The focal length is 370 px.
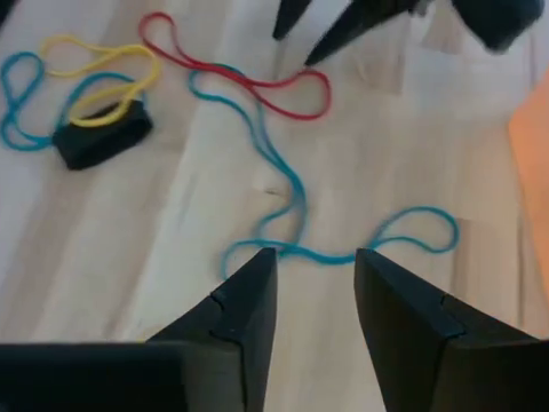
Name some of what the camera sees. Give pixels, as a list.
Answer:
- blue band (295, 218)

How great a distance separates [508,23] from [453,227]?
118 millimetres

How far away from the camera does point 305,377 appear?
0.20m

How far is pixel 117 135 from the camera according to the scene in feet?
0.73

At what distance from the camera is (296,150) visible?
0.24m

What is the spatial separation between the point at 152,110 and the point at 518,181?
0.25 m

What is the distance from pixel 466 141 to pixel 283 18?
0.486ft

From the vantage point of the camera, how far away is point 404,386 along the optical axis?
74mm

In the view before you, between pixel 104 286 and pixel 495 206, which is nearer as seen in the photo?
pixel 104 286

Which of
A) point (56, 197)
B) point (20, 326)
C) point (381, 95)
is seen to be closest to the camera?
point (20, 326)

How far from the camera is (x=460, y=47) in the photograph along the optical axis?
27.6cm

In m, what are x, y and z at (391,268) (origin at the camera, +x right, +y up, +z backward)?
(0.029, -0.015, -0.091)

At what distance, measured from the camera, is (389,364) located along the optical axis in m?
0.08

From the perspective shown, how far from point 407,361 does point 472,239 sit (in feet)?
0.61

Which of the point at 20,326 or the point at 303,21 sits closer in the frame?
the point at 20,326

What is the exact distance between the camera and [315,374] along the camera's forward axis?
201 millimetres

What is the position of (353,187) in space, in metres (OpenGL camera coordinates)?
(0.051, 0.012, -0.236)

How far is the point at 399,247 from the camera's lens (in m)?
0.23
